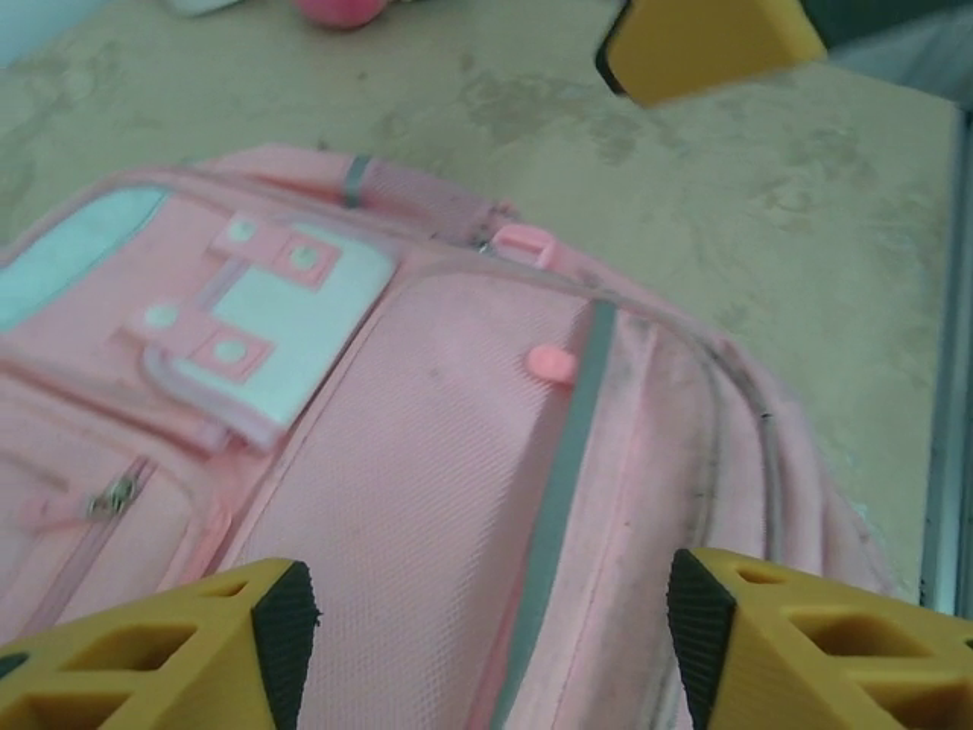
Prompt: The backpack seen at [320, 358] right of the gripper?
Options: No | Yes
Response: No

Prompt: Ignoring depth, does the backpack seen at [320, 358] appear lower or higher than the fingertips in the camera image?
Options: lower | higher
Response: higher

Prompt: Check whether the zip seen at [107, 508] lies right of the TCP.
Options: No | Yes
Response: No

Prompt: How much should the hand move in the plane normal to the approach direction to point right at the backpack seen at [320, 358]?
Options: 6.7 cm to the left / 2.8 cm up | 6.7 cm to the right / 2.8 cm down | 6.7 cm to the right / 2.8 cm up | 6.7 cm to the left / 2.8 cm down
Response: 6.7 cm to the left / 2.8 cm down

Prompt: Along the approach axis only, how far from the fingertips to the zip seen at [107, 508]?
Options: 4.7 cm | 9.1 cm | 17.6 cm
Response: 9.1 cm

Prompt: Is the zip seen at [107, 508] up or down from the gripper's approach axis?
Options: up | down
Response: down

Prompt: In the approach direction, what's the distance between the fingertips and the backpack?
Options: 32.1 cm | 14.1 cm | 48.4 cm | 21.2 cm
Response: 14.1 cm

